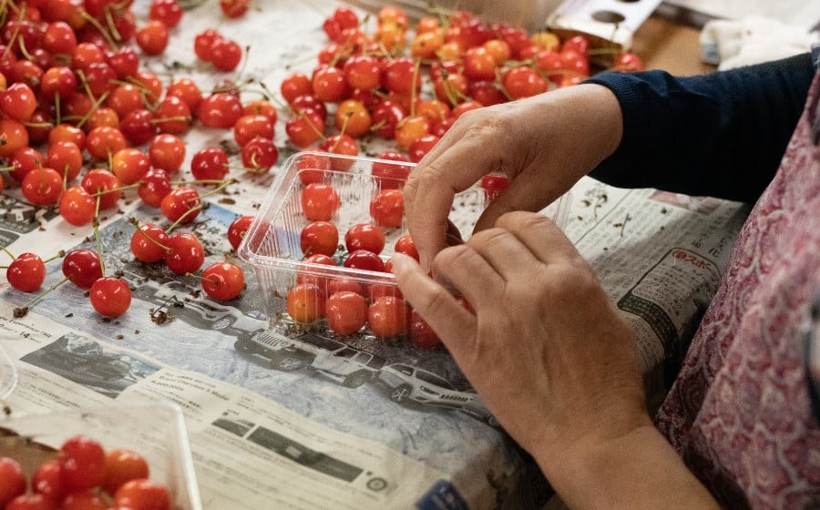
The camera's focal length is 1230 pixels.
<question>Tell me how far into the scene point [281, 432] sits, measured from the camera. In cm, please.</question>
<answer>52.5</answer>
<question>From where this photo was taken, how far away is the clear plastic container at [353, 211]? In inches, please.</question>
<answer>26.1</answer>
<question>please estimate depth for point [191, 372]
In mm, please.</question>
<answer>557</answer>
